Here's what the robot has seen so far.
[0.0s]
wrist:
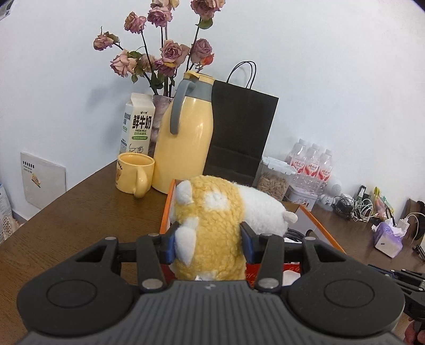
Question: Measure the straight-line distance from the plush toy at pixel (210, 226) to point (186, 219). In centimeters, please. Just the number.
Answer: 1.7

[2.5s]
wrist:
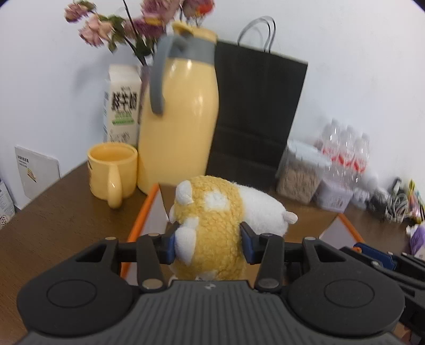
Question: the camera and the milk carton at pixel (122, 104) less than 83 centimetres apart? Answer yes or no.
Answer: yes

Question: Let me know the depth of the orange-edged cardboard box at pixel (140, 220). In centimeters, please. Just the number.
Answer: 19.8

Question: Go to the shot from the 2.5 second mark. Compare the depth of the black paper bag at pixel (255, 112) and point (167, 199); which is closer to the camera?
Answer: point (167, 199)

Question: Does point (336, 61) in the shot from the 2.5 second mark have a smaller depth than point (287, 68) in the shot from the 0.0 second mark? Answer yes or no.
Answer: yes

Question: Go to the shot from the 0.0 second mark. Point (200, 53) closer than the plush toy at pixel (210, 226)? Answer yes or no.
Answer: no

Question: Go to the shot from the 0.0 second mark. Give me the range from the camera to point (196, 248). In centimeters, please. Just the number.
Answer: 12.1

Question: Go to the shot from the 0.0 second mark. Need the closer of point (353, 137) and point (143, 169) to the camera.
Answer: point (143, 169)

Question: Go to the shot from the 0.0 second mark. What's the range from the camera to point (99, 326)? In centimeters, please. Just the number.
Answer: 3.5

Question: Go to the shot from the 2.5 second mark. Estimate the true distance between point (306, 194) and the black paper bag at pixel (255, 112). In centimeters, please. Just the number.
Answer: 23.8

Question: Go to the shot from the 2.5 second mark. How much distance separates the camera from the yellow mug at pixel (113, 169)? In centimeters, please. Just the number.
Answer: 28.1

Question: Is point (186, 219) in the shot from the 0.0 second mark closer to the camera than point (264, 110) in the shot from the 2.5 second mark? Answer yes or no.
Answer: yes

